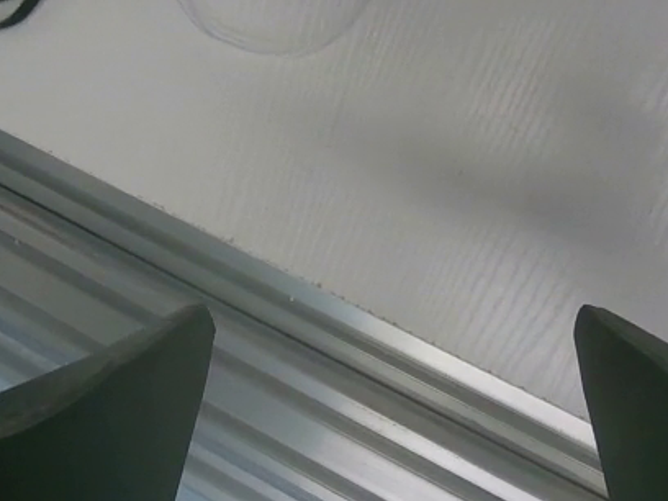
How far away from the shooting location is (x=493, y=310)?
255 millimetres

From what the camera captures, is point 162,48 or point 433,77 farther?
point 162,48

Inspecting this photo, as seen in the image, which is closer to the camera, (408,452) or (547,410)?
(547,410)

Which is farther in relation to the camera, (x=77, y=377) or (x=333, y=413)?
(x=333, y=413)

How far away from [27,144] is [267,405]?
0.171 metres

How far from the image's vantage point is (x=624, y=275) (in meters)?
0.234

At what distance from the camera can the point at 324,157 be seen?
0.267 meters

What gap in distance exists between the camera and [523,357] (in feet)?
0.837

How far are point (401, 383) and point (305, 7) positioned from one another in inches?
6.43

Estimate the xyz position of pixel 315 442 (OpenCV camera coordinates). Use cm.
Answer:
(-0.8, 8.9, 29.9)

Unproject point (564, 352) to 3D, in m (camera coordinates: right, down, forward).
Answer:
(0.093, 0.041, 0.249)

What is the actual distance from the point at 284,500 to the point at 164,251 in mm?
133

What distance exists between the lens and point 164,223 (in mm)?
304

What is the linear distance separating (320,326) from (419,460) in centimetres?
7.5

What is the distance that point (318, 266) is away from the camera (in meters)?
0.279

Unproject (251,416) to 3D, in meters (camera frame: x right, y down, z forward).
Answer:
(-0.039, 0.079, 0.309)

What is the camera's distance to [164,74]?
286 mm

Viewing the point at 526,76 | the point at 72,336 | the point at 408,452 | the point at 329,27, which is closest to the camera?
the point at 526,76

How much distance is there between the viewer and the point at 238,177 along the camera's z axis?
0.284 m

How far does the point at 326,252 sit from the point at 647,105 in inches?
5.50

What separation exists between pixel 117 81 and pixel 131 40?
20 millimetres

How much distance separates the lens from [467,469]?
0.275 m

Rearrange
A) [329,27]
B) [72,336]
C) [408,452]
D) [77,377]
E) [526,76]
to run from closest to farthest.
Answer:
[77,377]
[526,76]
[329,27]
[408,452]
[72,336]
